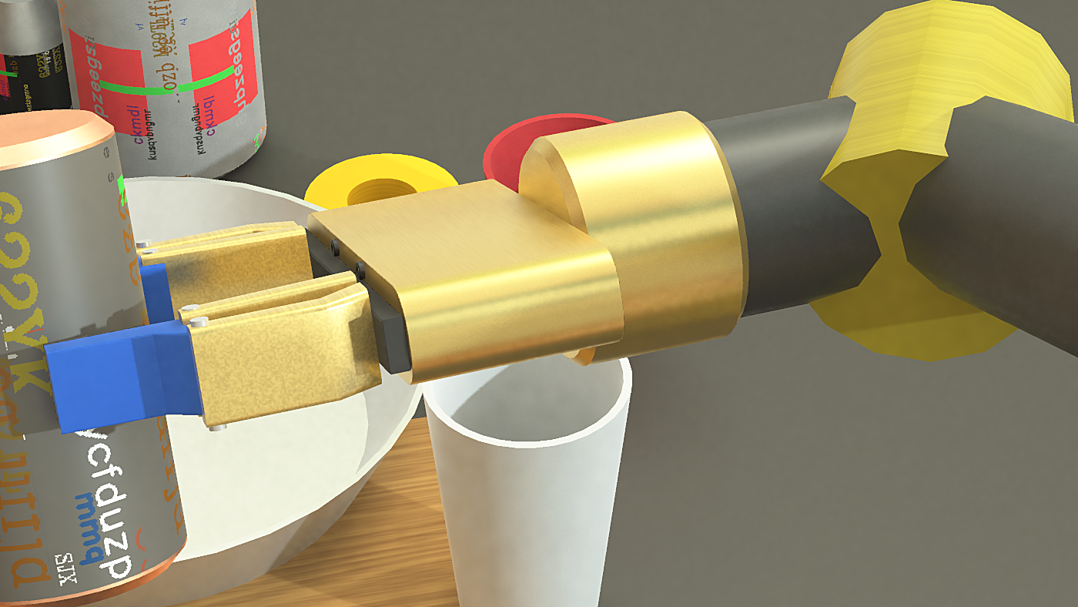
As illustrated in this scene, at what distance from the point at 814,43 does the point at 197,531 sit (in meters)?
0.444

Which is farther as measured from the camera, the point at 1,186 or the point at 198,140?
the point at 198,140

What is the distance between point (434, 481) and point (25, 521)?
1.175 ft

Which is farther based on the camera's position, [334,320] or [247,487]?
[247,487]

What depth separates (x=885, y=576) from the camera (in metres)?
0.935

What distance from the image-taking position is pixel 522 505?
2.764 feet

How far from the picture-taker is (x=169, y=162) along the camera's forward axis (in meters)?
1.114

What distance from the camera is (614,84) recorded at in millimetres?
1198

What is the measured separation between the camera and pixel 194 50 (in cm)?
108.3

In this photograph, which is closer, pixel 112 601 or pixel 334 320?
pixel 334 320

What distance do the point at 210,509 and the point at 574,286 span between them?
371mm

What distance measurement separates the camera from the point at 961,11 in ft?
2.360

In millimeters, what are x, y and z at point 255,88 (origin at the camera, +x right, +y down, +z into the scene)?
(-130, -98, 1128)

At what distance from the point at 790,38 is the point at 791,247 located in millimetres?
567

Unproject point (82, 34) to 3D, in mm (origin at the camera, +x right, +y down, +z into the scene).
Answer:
(-201, -119, 1083)

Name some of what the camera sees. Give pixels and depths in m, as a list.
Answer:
- cup (529,491): 0.837 m

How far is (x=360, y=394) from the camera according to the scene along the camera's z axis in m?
1.011

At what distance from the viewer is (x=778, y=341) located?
1044 mm
